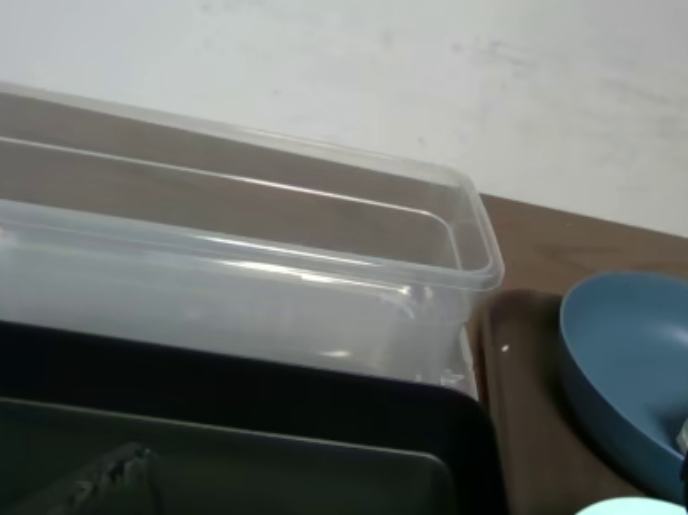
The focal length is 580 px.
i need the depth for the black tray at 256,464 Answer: 0.283 meters
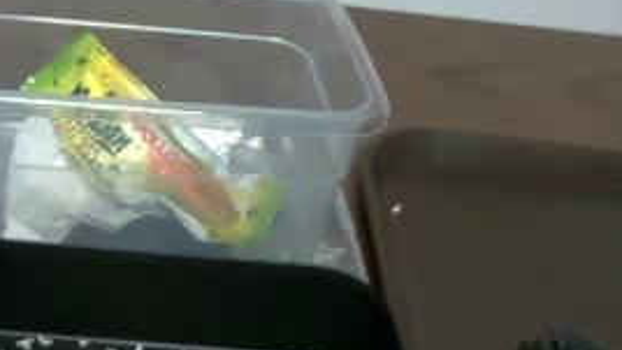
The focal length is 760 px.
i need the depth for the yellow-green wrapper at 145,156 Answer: 0.277 meters
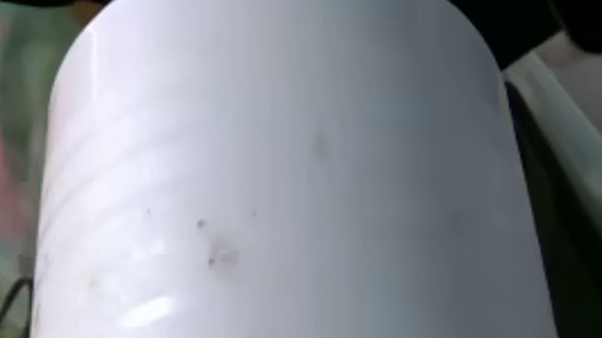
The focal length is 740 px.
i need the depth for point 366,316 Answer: 0.067 meters
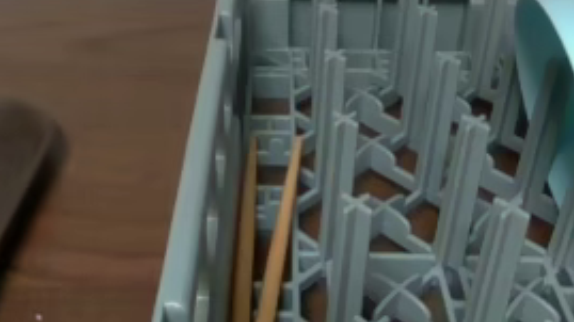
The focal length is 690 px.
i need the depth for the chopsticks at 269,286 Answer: 0.296 meters
